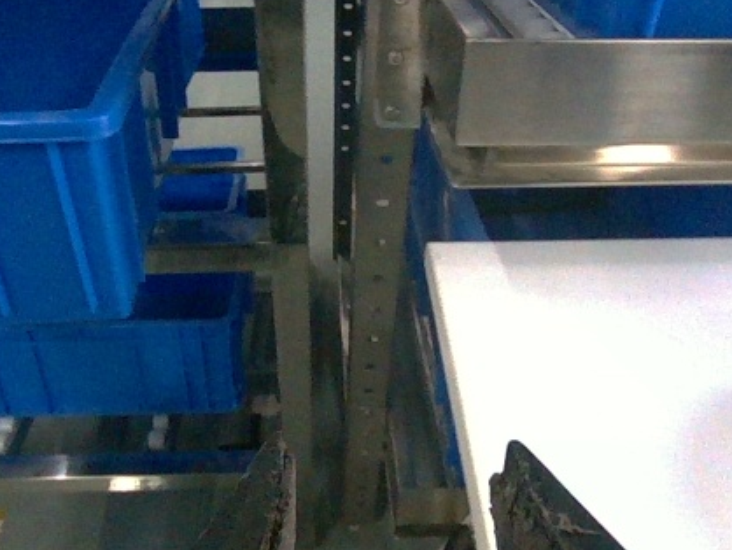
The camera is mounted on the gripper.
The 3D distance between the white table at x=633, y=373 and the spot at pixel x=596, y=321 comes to 53 millimetres.
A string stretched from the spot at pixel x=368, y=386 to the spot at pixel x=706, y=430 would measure 480 millimetres.
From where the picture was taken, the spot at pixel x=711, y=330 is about 523 millimetres away.
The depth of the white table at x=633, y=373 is 484 millimetres.
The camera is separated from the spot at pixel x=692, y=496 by 412 millimetres.
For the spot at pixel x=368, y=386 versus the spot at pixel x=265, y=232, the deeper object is the spot at pixel x=368, y=386.
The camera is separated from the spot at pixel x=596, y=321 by 523 millimetres.
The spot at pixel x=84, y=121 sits 431 millimetres from the camera.
